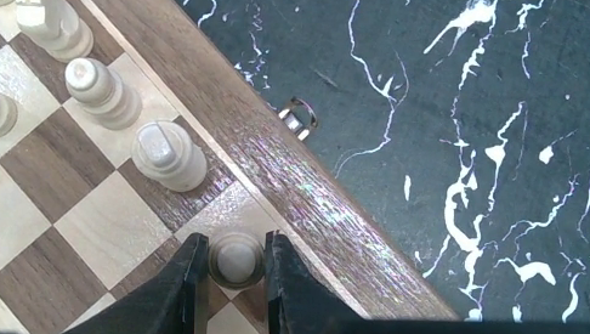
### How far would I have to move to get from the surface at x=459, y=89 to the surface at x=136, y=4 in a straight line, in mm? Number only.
132

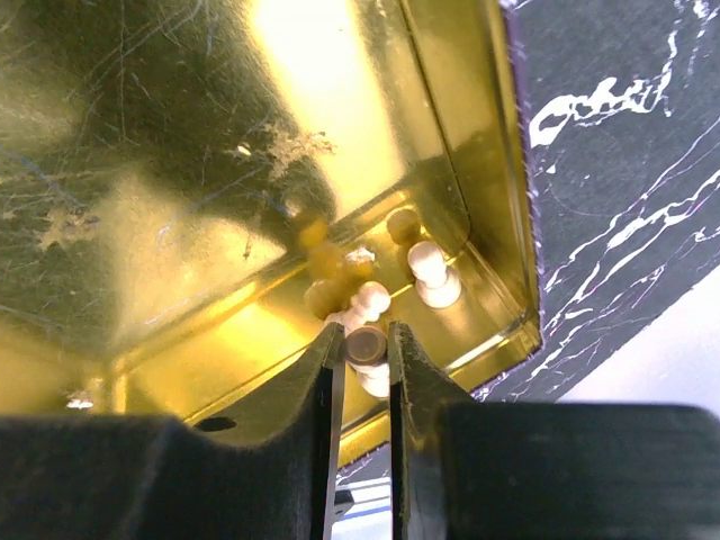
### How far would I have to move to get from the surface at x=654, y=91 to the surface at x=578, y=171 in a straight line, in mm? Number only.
37

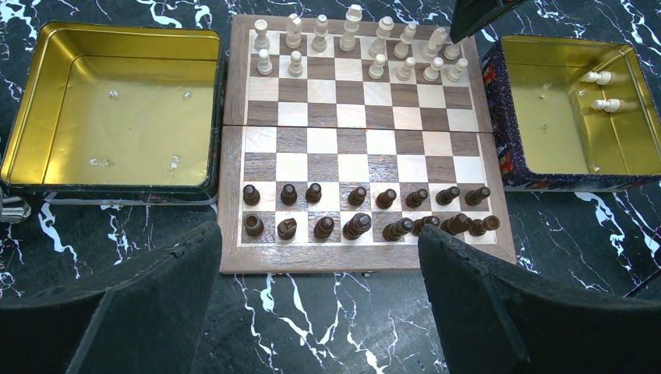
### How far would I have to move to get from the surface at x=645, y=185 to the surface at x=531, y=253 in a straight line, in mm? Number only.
183

